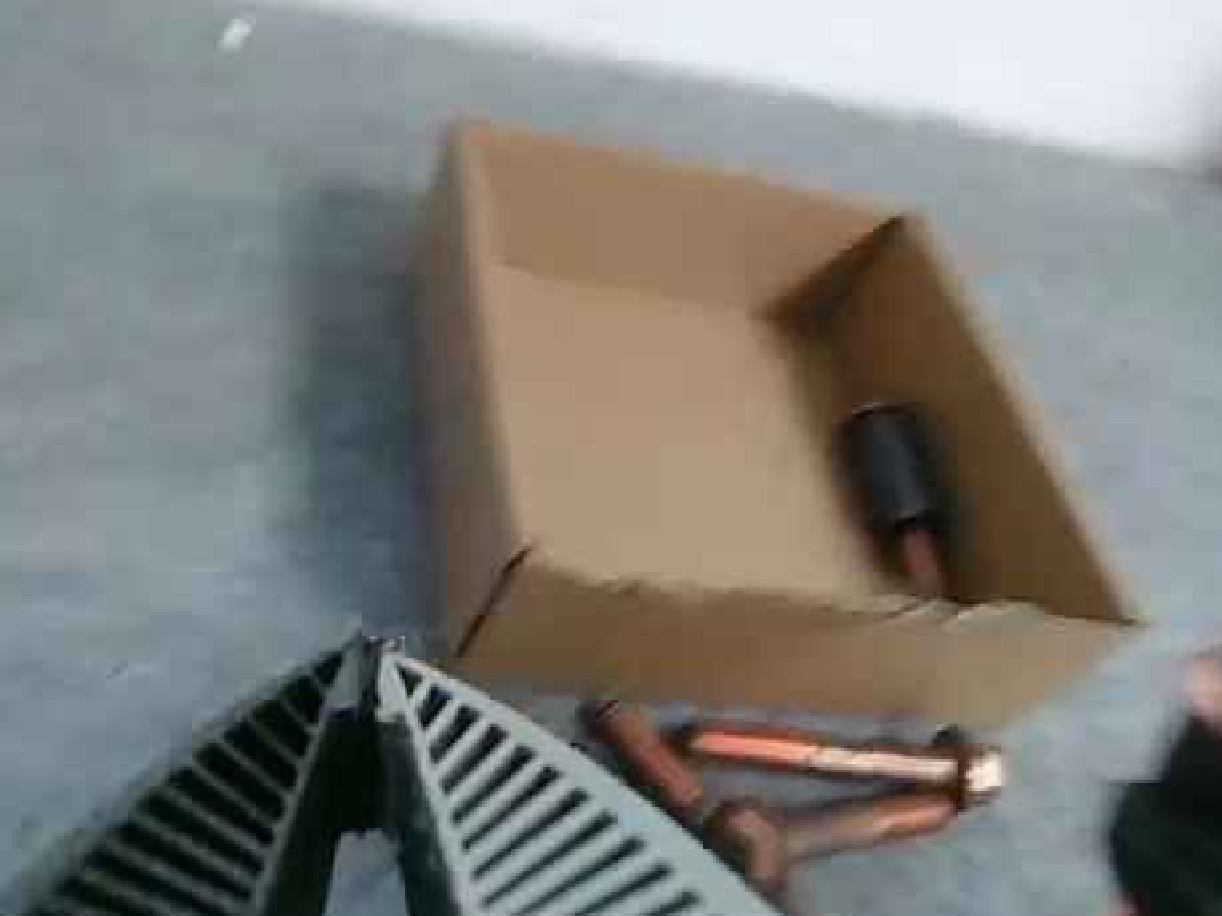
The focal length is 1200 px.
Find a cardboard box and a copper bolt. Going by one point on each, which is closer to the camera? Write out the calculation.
Cardboard box: pixel (656, 334), depth: about 37.8 cm
Copper bolt: pixel (954, 765), depth: about 28.2 cm
Comparison: 28.2 < 37.8
Closer: copper bolt
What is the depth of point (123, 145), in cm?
37.6
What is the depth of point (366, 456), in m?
0.315
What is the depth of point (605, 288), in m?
0.385
